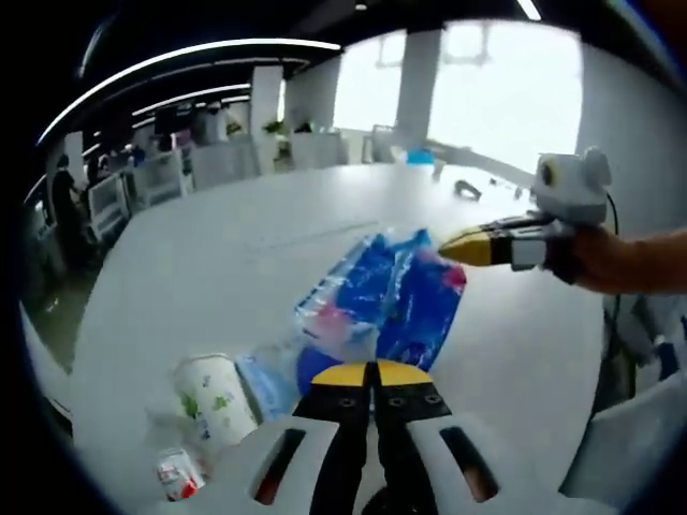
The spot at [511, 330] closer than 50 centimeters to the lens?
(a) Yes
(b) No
a

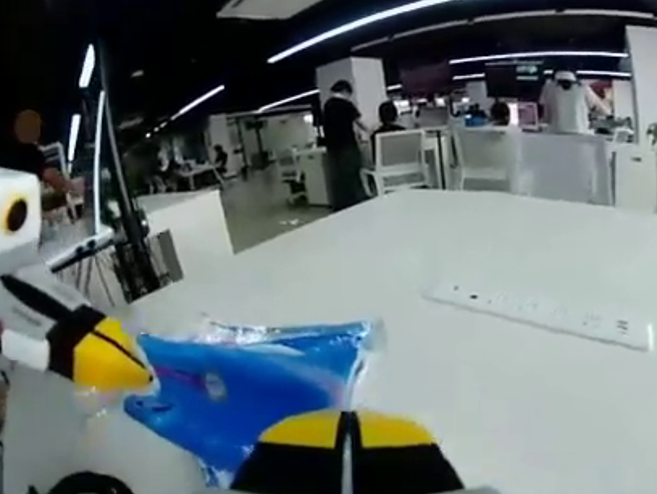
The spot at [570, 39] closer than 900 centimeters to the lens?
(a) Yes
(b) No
a

